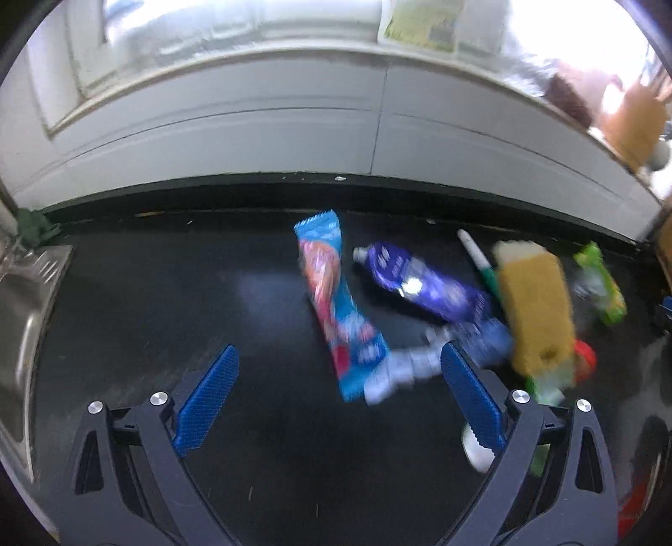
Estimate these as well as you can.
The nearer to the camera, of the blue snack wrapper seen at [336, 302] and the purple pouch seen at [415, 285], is the blue snack wrapper.
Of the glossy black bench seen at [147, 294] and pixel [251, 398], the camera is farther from the glossy black bench seen at [147, 294].
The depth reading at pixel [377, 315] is 21.9cm.
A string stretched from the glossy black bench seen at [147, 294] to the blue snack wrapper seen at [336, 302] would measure 19.8cm.
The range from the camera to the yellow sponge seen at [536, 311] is 16.7cm.
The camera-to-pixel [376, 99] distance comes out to 18.5cm.
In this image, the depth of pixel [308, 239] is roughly 19.1cm.
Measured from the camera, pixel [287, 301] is 22.1cm away.
